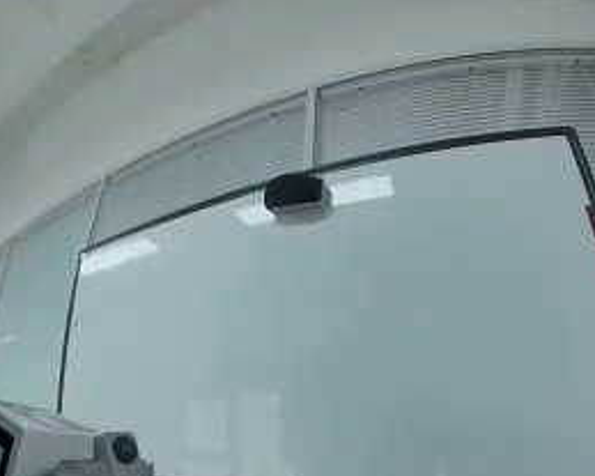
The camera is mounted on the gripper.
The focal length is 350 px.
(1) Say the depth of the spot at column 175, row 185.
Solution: 1.55 metres
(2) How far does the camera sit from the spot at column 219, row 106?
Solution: 1.63 metres
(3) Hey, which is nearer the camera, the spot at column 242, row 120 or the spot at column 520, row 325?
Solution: the spot at column 520, row 325
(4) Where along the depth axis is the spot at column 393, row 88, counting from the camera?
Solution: 1.27 metres
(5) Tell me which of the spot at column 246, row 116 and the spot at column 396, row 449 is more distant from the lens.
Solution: the spot at column 246, row 116
